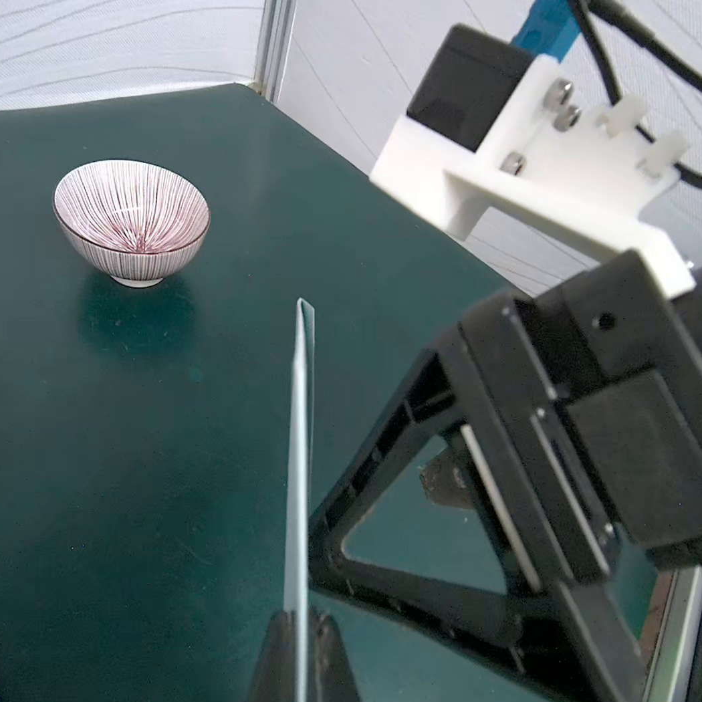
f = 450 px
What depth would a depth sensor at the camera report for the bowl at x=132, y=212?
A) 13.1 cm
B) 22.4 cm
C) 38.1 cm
C
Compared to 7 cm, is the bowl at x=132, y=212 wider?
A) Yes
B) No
A
